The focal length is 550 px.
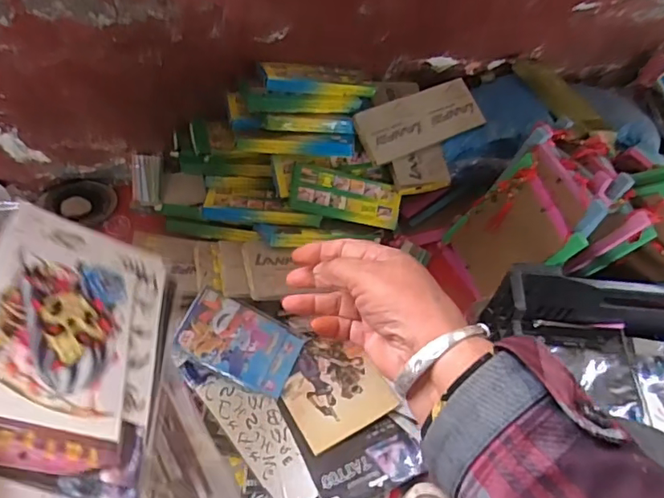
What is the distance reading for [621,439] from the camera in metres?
0.267

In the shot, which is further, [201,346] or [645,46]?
[645,46]

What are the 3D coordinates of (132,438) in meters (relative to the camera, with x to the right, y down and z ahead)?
(-0.163, 0.155, 0.452)

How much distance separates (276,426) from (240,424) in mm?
49

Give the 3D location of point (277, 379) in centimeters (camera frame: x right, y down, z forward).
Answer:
(-7.9, 18.8, 79.4)

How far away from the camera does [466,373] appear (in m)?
0.290

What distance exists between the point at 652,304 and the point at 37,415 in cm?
78.1

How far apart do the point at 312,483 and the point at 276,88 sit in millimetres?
557

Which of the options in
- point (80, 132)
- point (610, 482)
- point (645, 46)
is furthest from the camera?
point (645, 46)

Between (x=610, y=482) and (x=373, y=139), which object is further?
(x=373, y=139)

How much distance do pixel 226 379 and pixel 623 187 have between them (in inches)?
24.07

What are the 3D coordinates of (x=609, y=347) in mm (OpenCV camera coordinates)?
(403, 143, 798)

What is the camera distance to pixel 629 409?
0.765 meters

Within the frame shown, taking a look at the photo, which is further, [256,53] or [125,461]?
[256,53]

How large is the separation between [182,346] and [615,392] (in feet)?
1.999

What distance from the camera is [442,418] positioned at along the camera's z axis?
293 millimetres

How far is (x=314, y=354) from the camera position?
814mm

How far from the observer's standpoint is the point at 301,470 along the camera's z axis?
72.1 cm

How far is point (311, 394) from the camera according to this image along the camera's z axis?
30.94 inches

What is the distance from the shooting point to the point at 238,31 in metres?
0.807

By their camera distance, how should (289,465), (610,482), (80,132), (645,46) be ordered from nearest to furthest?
1. (610,482)
2. (289,465)
3. (80,132)
4. (645,46)

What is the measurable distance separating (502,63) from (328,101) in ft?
1.239

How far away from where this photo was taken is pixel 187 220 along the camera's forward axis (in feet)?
2.958
